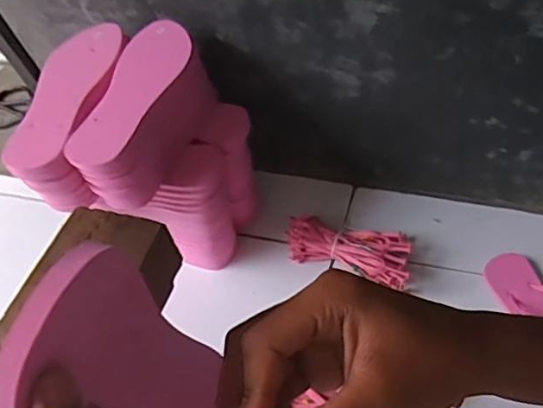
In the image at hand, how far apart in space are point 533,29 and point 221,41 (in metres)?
0.437

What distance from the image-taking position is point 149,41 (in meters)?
0.791

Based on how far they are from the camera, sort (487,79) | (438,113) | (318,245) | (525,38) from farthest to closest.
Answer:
(318,245) > (438,113) > (487,79) > (525,38)

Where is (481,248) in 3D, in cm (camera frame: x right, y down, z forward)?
(33.8, 7.3, 84.0)

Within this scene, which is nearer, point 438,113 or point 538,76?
point 538,76

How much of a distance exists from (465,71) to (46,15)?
64.3cm

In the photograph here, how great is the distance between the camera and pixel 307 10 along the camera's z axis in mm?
718

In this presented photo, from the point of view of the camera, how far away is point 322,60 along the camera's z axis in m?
0.779

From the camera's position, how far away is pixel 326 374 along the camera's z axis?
0.904 feet

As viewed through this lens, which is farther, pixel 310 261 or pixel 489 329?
pixel 310 261

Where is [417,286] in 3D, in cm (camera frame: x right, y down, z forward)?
(22.9, 12.9, 83.2)

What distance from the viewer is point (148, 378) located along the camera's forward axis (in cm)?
26.6

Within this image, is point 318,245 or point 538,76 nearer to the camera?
point 538,76

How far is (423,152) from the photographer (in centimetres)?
84.3

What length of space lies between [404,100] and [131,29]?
0.416 metres

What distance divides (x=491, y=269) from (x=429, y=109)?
26.8cm

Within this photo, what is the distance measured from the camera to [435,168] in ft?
2.816

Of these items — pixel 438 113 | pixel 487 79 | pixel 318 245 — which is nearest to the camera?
pixel 487 79

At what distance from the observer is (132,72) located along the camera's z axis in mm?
766

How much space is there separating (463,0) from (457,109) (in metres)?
0.176

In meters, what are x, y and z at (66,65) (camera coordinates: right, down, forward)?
(-0.270, -0.187, 0.798)

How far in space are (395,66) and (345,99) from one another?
0.107 meters

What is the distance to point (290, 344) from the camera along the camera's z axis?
0.237m
